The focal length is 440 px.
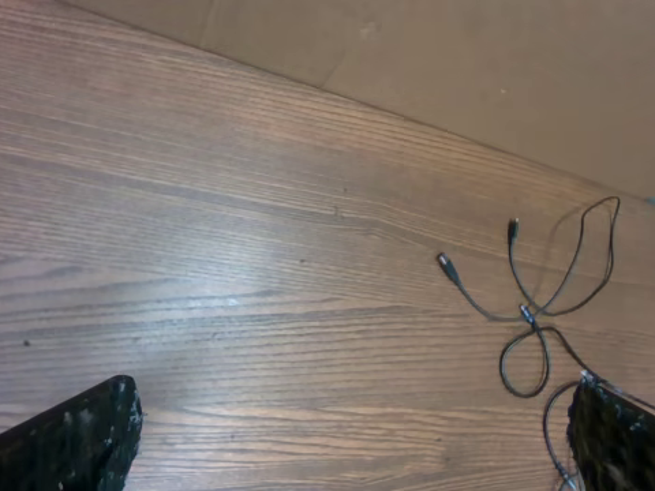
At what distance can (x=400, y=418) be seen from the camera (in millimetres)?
514

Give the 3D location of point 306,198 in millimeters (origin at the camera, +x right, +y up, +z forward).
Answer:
(-24, 55, 521)

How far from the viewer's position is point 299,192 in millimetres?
518

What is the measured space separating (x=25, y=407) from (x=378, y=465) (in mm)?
344

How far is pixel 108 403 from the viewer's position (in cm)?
8.7

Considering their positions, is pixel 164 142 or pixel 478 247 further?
pixel 478 247

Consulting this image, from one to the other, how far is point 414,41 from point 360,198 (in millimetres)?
187

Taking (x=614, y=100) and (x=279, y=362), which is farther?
(x=614, y=100)

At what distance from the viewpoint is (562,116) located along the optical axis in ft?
1.85

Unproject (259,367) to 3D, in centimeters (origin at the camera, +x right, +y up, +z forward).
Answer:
(-6.9, -12.6, 46.3)

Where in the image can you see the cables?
[535,307]

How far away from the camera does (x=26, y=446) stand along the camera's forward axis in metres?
0.07

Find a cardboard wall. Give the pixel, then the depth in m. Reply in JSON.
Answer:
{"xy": [470, 68], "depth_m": 0.496}

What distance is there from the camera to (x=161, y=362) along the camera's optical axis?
428 mm

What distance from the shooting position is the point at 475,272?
601 mm

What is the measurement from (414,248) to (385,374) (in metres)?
0.16

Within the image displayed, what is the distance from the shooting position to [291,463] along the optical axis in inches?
17.97

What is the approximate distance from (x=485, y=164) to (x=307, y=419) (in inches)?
17.18

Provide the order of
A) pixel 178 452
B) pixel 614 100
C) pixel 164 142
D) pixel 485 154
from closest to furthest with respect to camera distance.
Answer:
pixel 178 452 < pixel 164 142 < pixel 614 100 < pixel 485 154
